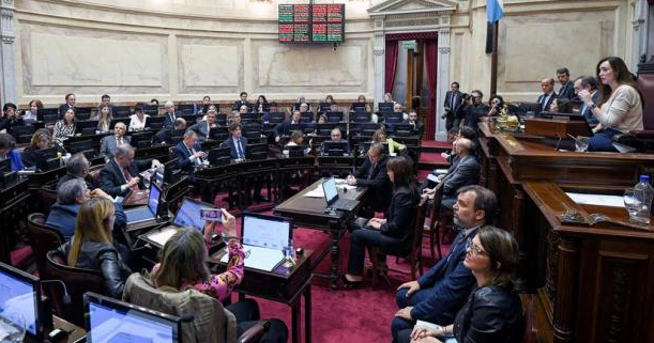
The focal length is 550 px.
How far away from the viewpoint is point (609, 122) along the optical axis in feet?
13.0

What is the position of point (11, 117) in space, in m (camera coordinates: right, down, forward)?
(-5.69, -0.99, 9.48)

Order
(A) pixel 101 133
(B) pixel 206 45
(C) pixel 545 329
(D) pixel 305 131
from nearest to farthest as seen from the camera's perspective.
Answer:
(C) pixel 545 329, (A) pixel 101 133, (D) pixel 305 131, (B) pixel 206 45

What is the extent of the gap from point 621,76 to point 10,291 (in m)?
4.08

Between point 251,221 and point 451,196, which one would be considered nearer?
point 251,221

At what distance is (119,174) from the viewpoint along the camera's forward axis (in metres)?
5.79

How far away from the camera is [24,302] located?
8.09 ft

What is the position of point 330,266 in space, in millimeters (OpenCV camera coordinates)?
(30, 1014, 5799)

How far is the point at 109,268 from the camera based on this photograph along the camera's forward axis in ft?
10.2

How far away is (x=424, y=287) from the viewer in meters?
4.03

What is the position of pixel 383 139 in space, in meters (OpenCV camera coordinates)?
(0.84, -0.48, 8.24)

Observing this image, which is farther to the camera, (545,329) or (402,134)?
(402,134)

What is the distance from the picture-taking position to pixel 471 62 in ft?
47.7

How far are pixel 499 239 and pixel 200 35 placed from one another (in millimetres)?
13830

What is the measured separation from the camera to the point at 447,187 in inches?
246

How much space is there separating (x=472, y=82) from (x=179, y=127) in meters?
8.01

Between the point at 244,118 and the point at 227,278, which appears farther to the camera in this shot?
the point at 244,118

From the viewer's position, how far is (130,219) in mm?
4744

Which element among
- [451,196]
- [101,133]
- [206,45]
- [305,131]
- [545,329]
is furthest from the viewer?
[206,45]

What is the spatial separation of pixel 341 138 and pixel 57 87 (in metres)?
6.96

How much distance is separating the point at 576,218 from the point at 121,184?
4.66m

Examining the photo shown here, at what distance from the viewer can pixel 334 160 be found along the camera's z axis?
28.7 feet

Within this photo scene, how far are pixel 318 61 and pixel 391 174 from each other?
11804 mm
